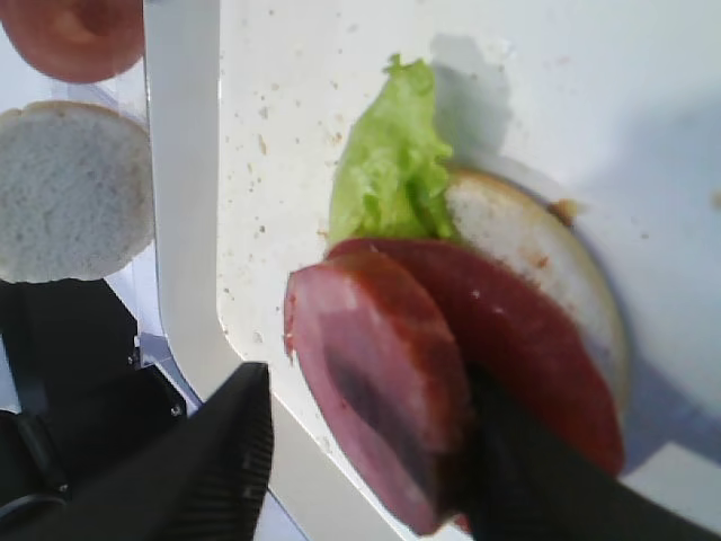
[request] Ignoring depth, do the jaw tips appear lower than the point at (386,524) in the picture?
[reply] No
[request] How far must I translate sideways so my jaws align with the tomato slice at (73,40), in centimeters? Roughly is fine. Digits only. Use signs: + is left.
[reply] +10
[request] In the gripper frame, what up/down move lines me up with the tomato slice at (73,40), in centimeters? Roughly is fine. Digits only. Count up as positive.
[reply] +7
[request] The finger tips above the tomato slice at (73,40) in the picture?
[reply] No
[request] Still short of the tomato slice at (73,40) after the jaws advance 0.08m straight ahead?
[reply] Yes
